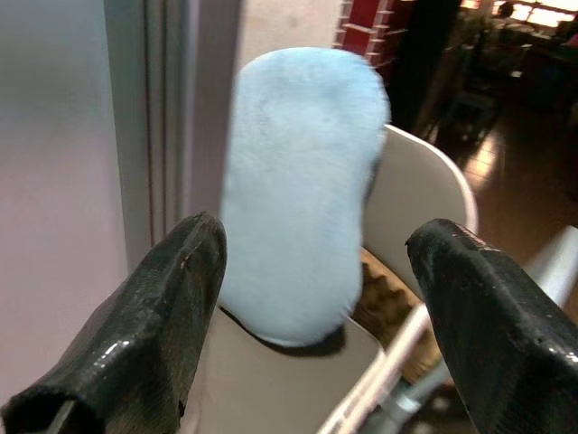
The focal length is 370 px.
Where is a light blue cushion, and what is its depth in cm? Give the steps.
Position in the image: (302, 181)
Endpoints: (283, 345), (318, 48)
Span in pixels = sqrt((318 - 283)^2 + (345 - 48)^2) = 299 px
Real span ≈ 41.3 cm
Distance = focal length * real span / span in pixels = 370 * 41.3 / 299 = 51.1 cm
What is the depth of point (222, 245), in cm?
10.0
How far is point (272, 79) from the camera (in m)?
0.511
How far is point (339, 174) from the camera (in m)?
0.467
